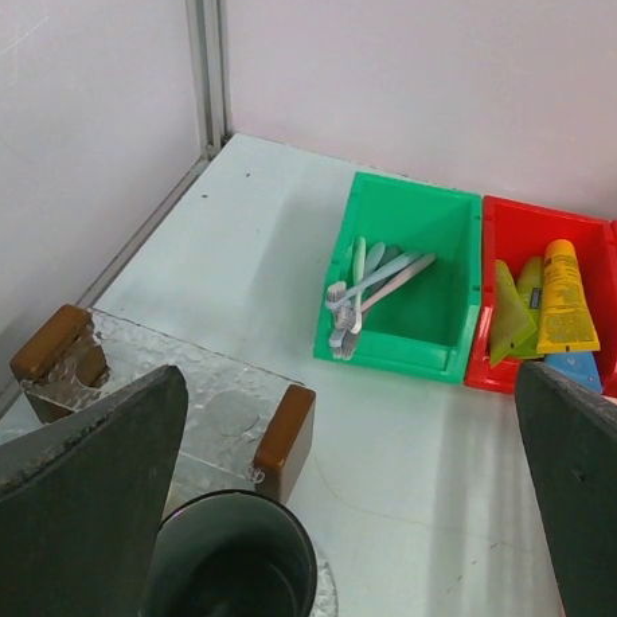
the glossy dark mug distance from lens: 36.0 cm
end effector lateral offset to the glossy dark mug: Left 7.4 cm
